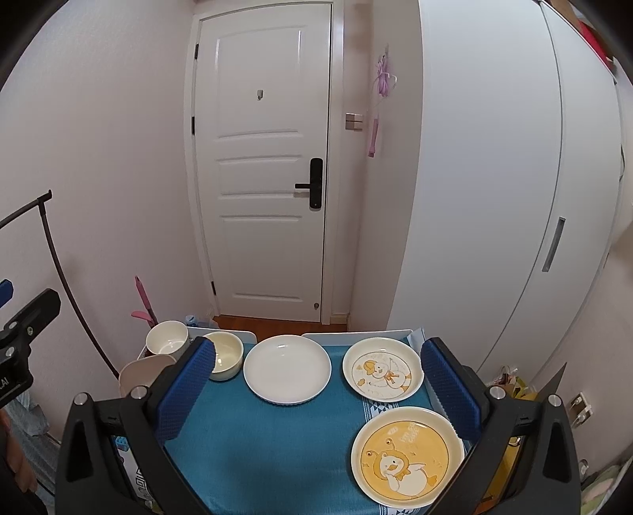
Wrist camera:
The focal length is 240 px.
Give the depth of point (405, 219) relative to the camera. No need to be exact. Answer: 623 millimetres
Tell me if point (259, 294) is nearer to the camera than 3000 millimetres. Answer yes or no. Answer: yes
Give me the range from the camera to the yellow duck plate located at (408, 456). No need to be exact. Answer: 316 millimetres
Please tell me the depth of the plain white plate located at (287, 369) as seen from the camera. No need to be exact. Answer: 531 millimetres
